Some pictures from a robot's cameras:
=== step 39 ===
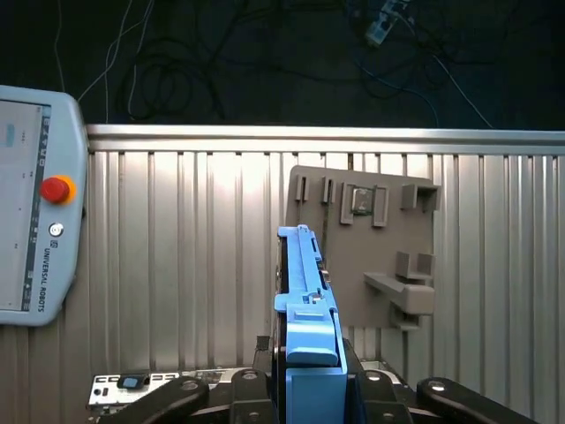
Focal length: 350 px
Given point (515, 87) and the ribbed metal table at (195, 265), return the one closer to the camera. Pretty sure it's the ribbed metal table at (195, 265).
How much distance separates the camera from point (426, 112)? Approximately 141.4 centimetres.
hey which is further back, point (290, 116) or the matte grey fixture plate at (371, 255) I'd go with point (290, 116).
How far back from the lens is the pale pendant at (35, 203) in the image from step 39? 43.6 centimetres.
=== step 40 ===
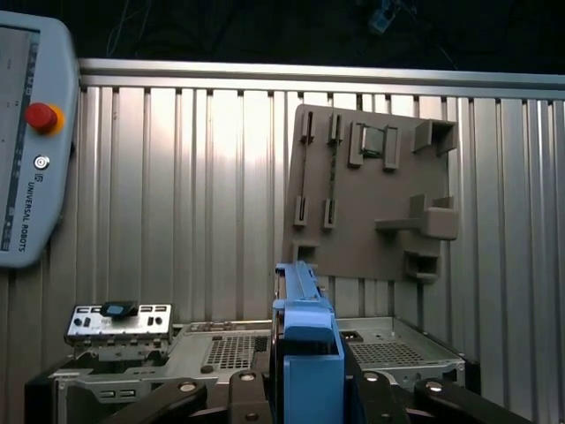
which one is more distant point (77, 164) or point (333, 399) Point (77, 164).
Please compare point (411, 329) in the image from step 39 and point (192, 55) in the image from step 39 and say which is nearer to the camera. Should be point (411, 329) in the image from step 39.
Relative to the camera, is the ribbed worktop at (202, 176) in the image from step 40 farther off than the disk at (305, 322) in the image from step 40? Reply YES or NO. YES
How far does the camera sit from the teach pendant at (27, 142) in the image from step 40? It's roughly 40.0 centimetres from the lens.
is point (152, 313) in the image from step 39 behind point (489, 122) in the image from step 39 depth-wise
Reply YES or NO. NO
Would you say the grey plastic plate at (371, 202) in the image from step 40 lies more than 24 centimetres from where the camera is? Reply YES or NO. YES
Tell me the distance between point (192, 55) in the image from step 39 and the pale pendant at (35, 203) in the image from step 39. ~107.6 centimetres
